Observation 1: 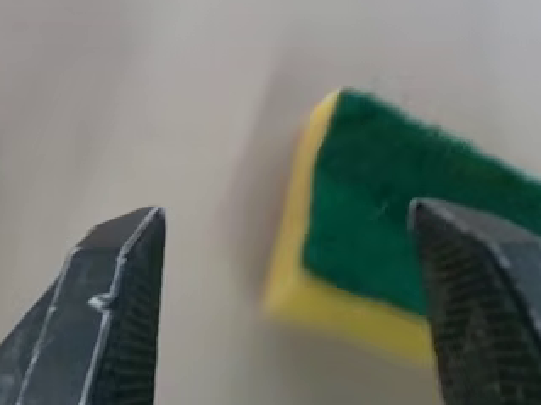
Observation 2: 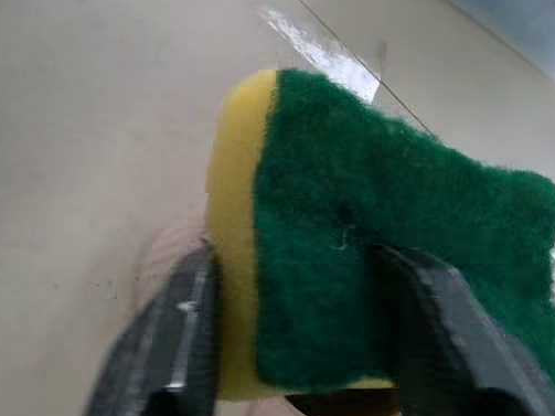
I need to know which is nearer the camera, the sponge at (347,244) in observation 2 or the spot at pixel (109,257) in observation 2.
The closer one is the sponge at (347,244) in observation 2.

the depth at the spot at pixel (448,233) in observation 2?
It's 10.6 cm away.

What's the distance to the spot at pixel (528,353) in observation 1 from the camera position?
Roughly 6.6 cm from the viewpoint.

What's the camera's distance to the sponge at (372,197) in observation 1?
17.5 cm or so.

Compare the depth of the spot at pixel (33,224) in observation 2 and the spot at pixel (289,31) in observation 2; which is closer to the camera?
The spot at pixel (33,224) in observation 2, I think.

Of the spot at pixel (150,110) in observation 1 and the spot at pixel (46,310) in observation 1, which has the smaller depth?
The spot at pixel (46,310) in observation 1 is nearer.

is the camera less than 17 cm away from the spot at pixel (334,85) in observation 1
no

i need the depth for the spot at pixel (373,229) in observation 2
Maybe 9.7 cm.

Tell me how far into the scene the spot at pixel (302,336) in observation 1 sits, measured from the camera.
The depth is 18.3 cm.

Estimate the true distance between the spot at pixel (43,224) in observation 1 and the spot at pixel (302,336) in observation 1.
roughly 7.5 cm

